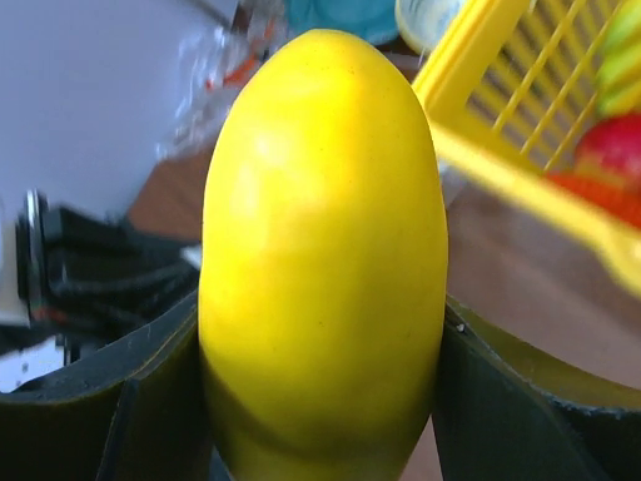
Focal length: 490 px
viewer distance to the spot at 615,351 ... 390mm
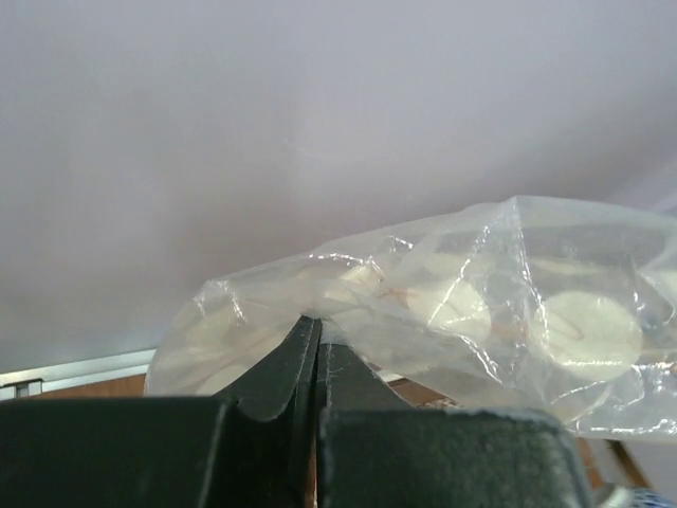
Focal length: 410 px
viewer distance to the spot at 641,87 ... 249mm
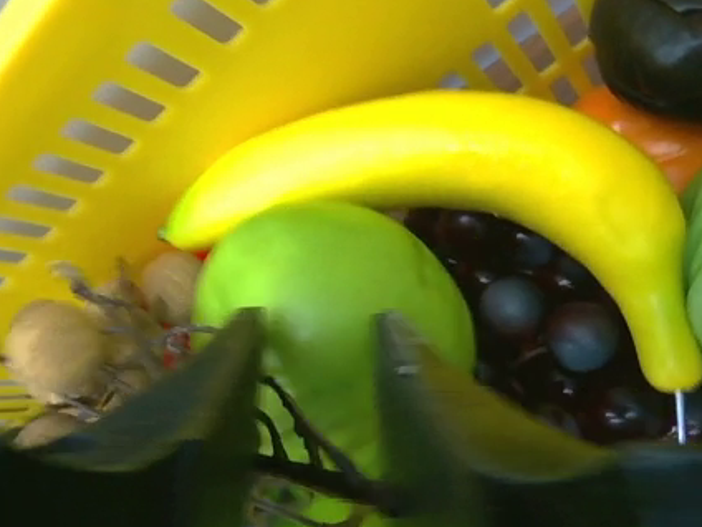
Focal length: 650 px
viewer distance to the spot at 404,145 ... 184mm
